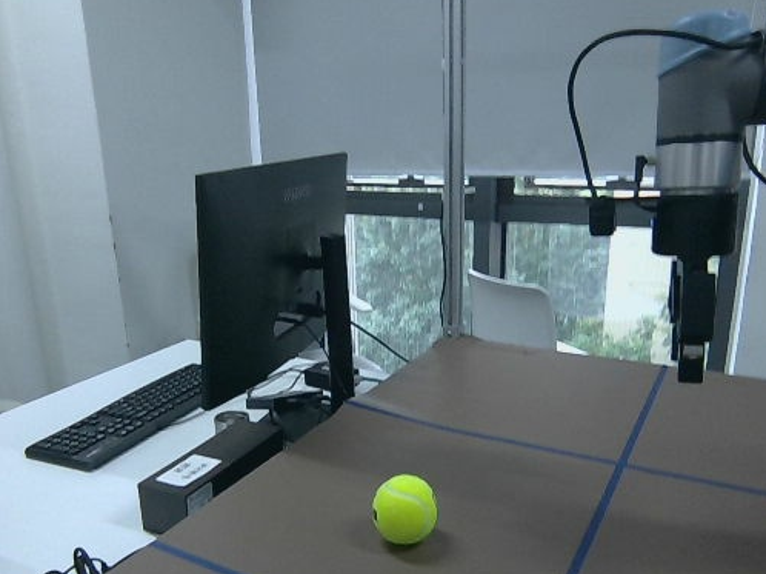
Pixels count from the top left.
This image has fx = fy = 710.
If this were one lens of a stereo pair, which would show the smaller disparity between left and right images: the ball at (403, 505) or the monitor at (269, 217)? Format: JSON
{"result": "the monitor"}
Which way in the image should the monitor be dragged so it ends up nearer the ball, right or left? Format: JSON
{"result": "right"}
Cutting the photo along a vertical line between the monitor and the ball, which half, right or left, would the monitor end up in? Format: JSON
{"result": "left"}
Would the monitor lead if the monitor and the ball got reeled in toward the camera together? Format: JSON
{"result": "no"}
